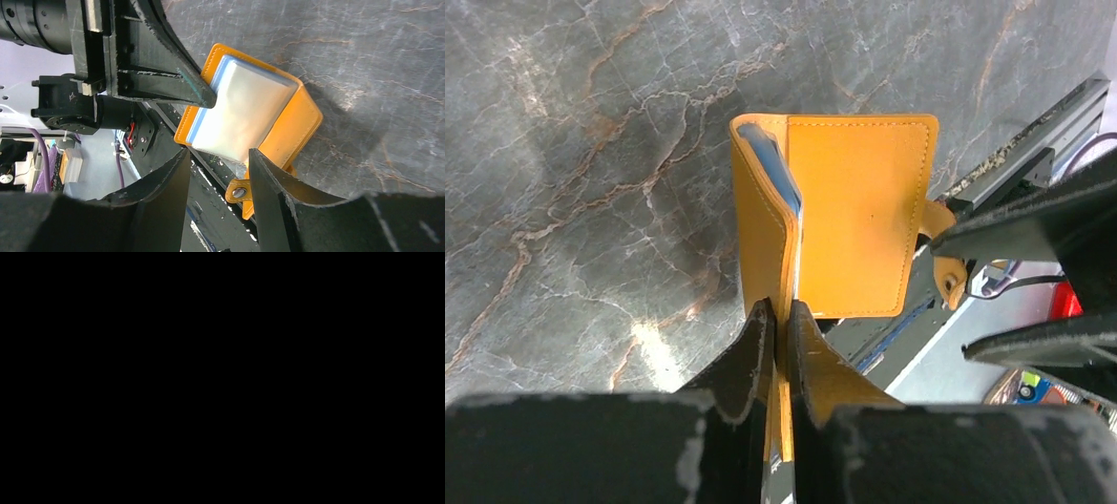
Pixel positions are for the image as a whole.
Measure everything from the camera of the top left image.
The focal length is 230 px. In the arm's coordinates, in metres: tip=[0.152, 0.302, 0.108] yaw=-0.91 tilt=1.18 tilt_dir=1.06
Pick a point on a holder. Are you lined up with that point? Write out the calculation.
Holder: pixel (296, 123)
Spot straight below the gripper: (273, 153)
Error right in the picture ≈ 0.024 m
Error up in the picture ≈ 0.024 m
Picture right, in the arm's axes = (cos(yaw), sin(yaw)) = (cos(-0.91), sin(-0.91)) = (0.614, -0.790)
Picture up, in the arm's axes = (-sin(yaw), cos(yaw)) = (0.790, 0.614)
Move = error right × picture right + error up × picture up = 0.024 × (0.614, -0.790) + 0.024 × (0.790, 0.614) = (0.034, -0.004) m
Target = tip + move = (0.152, 0.302) + (0.034, -0.004) = (0.186, 0.298) m
Length of the move = √(0.034² + (-0.004)²) = 0.034 m
Lined up (within 0.02 m)? 0.034 ≥ 0.02, so no
